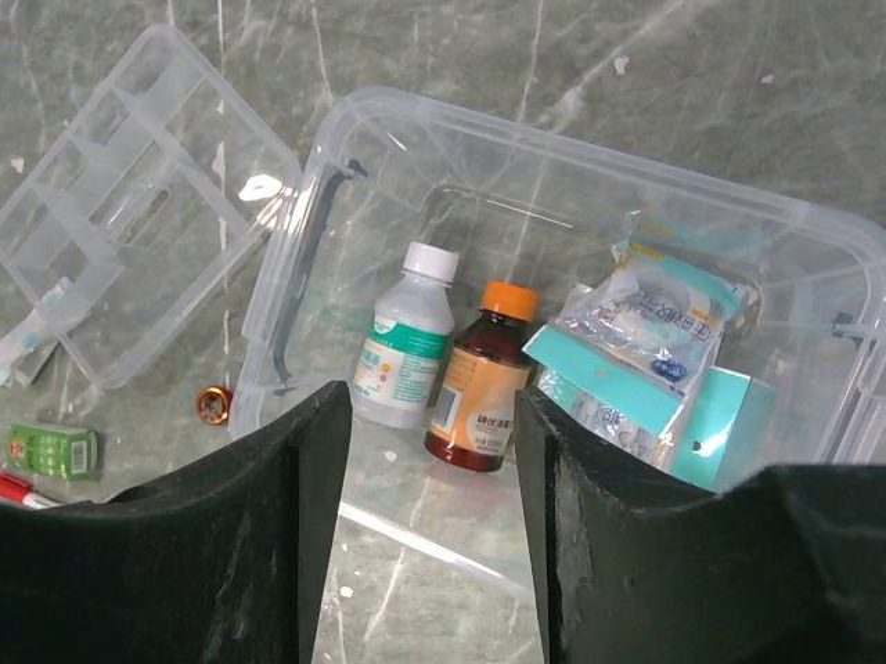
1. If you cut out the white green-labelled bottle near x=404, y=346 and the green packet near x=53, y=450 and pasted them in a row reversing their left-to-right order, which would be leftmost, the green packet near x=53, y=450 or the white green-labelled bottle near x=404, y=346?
The white green-labelled bottle.
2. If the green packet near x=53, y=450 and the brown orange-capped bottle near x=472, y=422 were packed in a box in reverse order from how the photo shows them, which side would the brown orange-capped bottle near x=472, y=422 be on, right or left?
Left.
